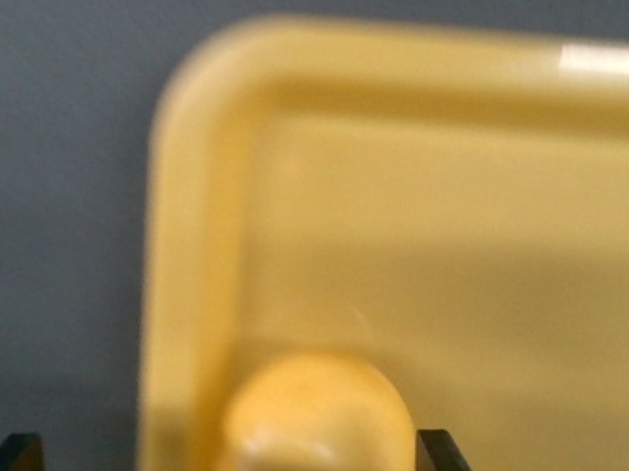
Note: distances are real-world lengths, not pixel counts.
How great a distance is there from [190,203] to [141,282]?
0.045m

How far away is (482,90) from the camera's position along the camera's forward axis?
193 millimetres

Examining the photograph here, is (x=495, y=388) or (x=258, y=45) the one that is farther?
(x=495, y=388)

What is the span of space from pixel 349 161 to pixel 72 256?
9.5 centimetres

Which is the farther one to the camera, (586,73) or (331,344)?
(331,344)

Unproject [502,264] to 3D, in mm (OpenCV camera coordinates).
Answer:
(60, 9, 212)

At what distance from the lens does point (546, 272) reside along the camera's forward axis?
0.213 m

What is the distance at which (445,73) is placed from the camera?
0.187 m

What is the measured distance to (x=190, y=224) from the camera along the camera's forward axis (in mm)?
180

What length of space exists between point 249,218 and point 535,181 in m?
0.091

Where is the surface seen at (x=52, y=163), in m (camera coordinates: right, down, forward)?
(-0.084, -0.023, 0.201)

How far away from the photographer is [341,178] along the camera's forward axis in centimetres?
20.3

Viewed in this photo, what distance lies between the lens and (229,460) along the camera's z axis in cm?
18.2

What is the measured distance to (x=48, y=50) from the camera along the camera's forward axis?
0.196 m

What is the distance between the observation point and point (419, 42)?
0.585ft

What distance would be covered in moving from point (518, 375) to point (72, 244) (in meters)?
0.154

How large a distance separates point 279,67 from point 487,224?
83 millimetres

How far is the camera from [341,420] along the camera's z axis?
0.172m

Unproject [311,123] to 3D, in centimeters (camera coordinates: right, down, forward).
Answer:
(-0.1, -3.5, 20.0)

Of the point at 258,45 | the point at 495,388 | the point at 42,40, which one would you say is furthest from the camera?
the point at 495,388

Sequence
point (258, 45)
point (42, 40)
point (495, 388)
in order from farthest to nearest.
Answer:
1. point (495, 388)
2. point (42, 40)
3. point (258, 45)

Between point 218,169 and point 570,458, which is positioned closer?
point 218,169

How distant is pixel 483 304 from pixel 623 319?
0.153 ft
